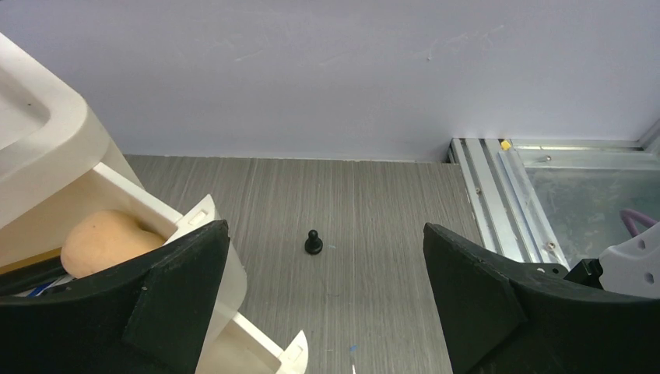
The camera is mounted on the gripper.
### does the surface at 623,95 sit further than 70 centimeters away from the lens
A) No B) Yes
A

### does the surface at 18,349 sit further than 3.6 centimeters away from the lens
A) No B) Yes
B

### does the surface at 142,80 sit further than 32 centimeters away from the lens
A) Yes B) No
A

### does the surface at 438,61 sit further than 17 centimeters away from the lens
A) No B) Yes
B

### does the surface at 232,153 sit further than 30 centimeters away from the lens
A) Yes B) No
A

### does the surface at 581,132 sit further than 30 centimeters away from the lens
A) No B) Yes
B

